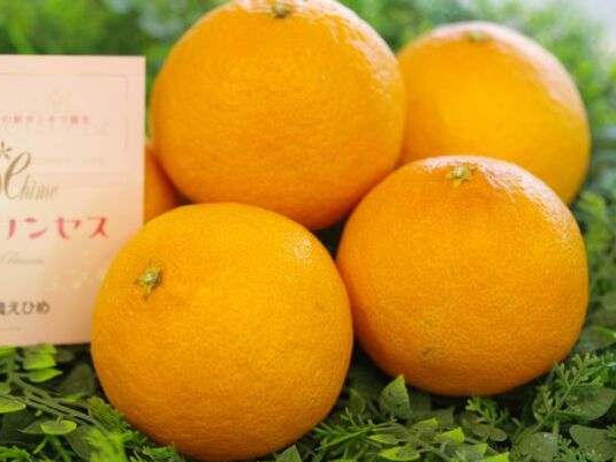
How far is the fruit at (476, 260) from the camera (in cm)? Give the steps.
Edge pixels: (335, 262), (588, 262)
Physical size ~ 8.0 cm
Apparent size = 588 - 335 = 253 px
Focal length ~ 1530 px
Depth = focal length * physical size / apparent size = 1530 * 8.0 / 253 = 48.4 cm
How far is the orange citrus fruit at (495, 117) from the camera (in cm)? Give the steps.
Edge pixels: (405, 123), (589, 123)
Physical size ~ 6.7 cm
Apparent size = 589 - 405 = 184 px
Depth = focal length * physical size / apparent size = 1530 * 6.7 / 184 = 55.7 cm
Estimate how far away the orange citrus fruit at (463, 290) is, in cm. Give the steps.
Edge pixels: (339, 272), (588, 272)
Physical size ~ 7.9 cm
Apparent size = 588 - 339 = 249 px
Depth = focal length * physical size / apparent size = 1530 * 7.9 / 249 = 48.5 cm
